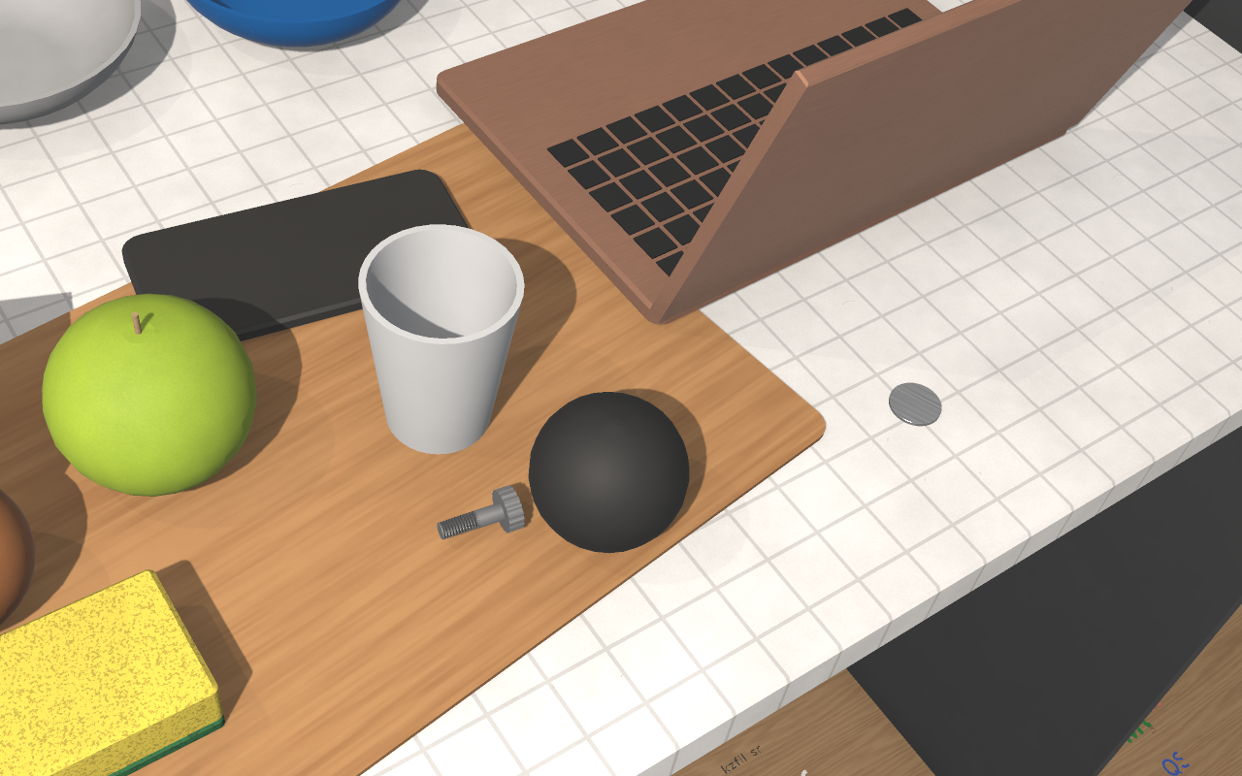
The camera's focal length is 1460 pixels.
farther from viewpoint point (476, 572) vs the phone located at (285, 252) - The phone located at (285, 252)
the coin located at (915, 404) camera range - 69.4 centimetres
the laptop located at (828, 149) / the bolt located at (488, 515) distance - 21.0 centimetres
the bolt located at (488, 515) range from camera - 60.9 centimetres
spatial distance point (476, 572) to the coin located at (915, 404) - 22.9 centimetres
